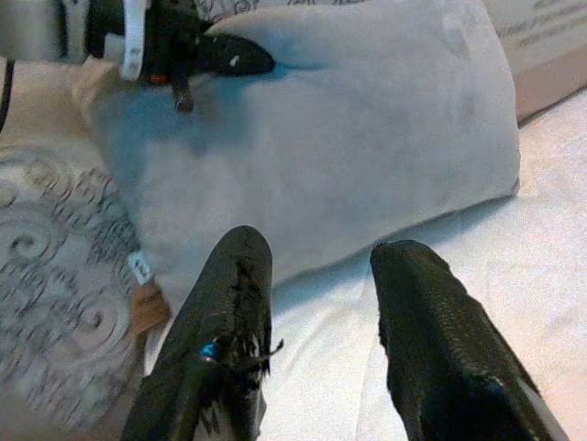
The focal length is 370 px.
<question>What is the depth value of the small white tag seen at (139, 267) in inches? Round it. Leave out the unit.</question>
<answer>13</answer>
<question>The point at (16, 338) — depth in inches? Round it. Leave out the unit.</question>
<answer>12</answer>
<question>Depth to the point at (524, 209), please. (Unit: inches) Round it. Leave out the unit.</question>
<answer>16</answer>
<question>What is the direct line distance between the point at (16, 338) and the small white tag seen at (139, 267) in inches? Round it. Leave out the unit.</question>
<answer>4</answer>
